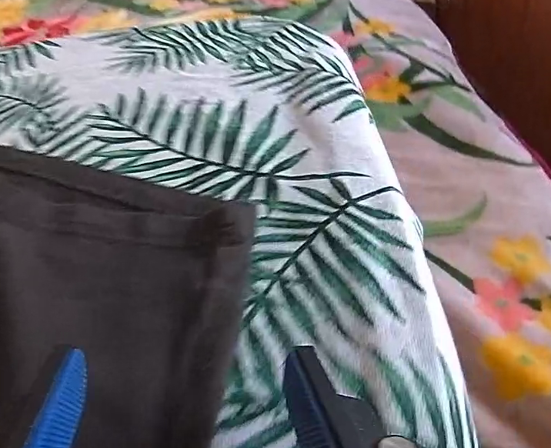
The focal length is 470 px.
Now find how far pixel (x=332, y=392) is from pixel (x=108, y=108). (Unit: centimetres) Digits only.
20.9
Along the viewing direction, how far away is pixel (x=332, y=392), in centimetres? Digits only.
9.7
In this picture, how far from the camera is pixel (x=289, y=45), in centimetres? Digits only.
30.3
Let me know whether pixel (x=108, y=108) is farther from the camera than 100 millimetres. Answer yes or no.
yes
